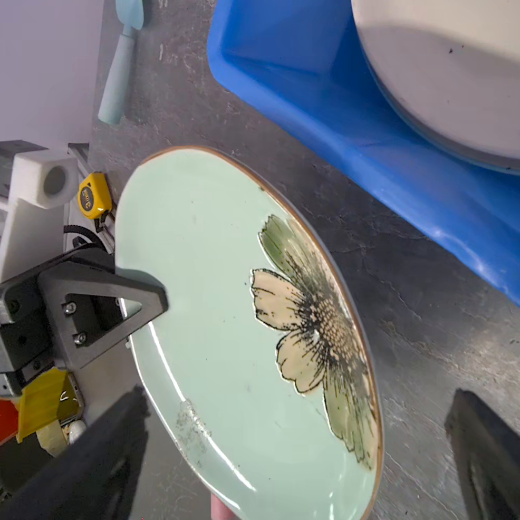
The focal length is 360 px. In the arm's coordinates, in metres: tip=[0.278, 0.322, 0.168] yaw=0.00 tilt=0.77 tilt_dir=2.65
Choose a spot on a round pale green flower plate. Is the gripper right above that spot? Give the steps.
Round pale green flower plate: at (254, 364)
Where the gripper would land: (364, 353)
Error right in the picture ~ -0.088 m
Error up in the picture ~ -0.049 m
Picture right, in the arm's axes = (cos(yaw), sin(yaw)) = (cos(0.00), sin(0.00)) = (1.000, 0.000)
Picture up, in the arm's axes = (-sin(yaw), cos(yaw)) = (0.000, 1.000)
Move = error right * picture right + error up * picture up = -0.088 * (1.000, 0.000) + (-0.049) * (0.000, 1.000) = (-0.088, -0.049) m
New position = tip + move = (0.278, 0.322) + (-0.088, -0.049) = (0.190, 0.273) m
Distance to move = sqrt((-0.088)**2 + (-0.049)**2) = 0.101 m
Lined up (within 0.02 m)? 0.101 >= 0.02, so no
